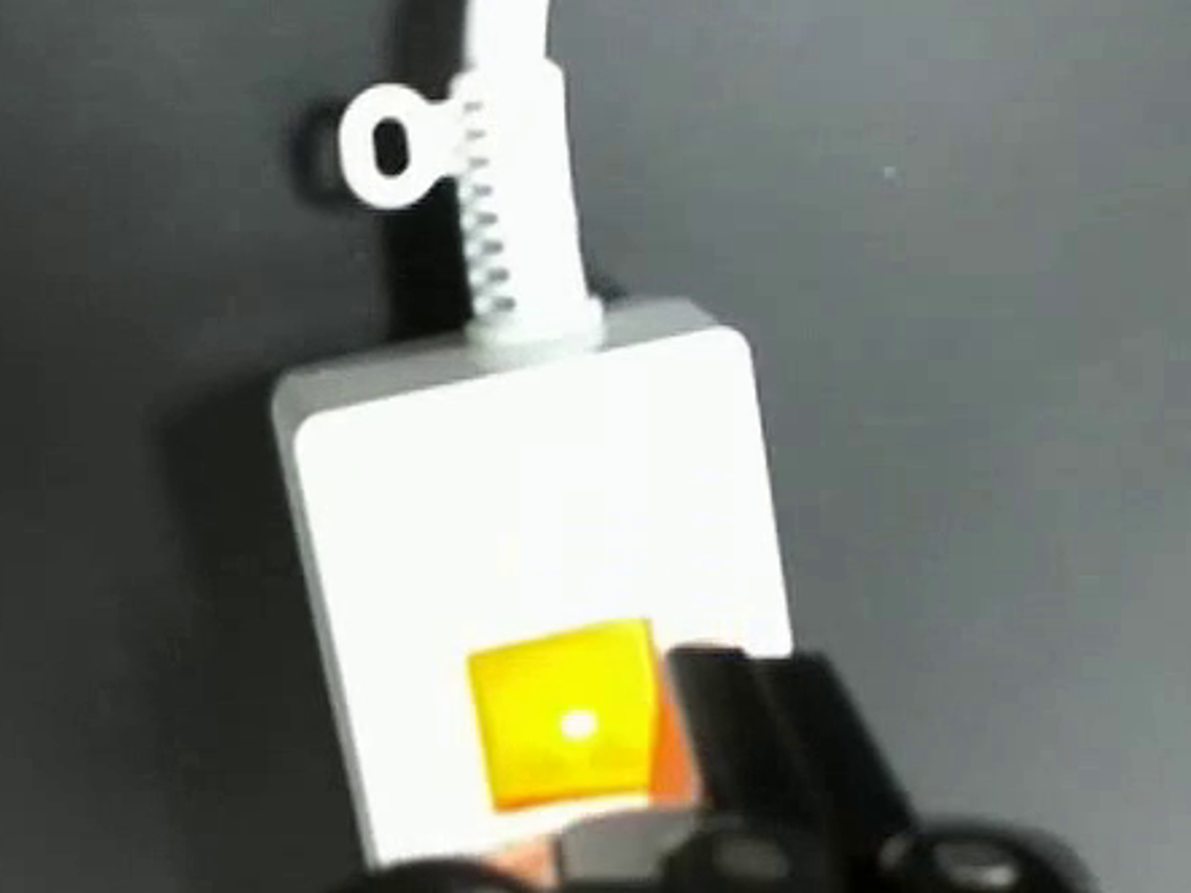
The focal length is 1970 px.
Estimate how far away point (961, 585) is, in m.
0.256
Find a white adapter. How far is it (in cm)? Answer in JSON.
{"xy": [528, 482], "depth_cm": 20.7}
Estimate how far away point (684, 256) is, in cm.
24.1
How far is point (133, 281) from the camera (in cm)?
23.3
